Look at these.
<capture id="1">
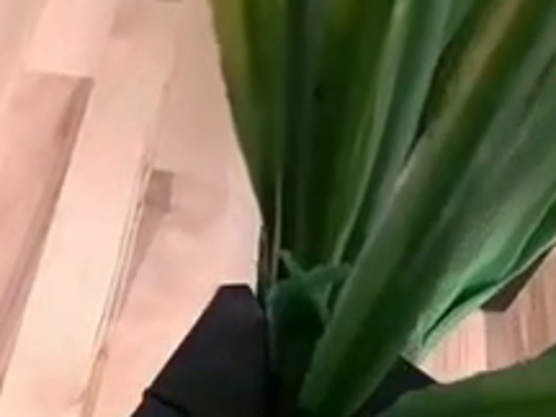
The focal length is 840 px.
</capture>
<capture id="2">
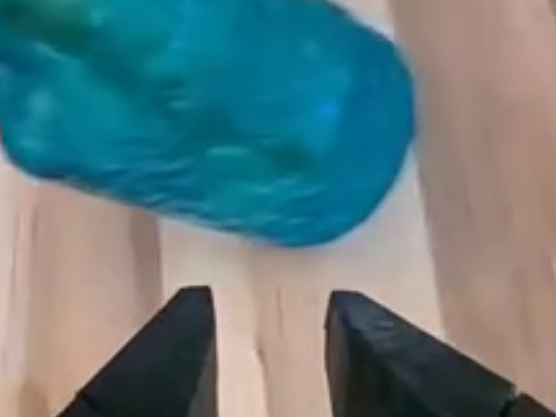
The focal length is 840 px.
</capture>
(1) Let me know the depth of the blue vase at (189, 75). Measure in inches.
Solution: 6.3 inches or so.
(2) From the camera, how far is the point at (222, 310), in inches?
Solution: Roughly 9.4 inches.
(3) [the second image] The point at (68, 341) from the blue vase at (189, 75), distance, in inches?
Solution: About 5.7 inches.
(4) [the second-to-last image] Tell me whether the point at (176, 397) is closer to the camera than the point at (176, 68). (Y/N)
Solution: Y
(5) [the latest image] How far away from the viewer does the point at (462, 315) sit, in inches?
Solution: About 7.7 inches.
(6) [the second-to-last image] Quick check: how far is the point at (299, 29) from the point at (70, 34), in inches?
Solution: I get 17.5 inches.
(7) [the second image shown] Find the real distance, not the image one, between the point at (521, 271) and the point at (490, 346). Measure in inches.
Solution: I'd say 0.7 inches.
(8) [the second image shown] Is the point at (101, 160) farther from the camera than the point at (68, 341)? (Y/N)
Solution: N
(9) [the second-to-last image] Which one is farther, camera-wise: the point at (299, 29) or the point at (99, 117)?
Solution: The point at (99, 117) sits farther back.
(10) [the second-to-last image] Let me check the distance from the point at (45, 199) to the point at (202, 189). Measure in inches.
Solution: About 3.3 inches apart.
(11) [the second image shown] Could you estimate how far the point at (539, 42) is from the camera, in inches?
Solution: About 7.8 inches from the camera.
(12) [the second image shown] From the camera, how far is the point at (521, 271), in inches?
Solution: The camera is 7.4 inches from the point at (521, 271).
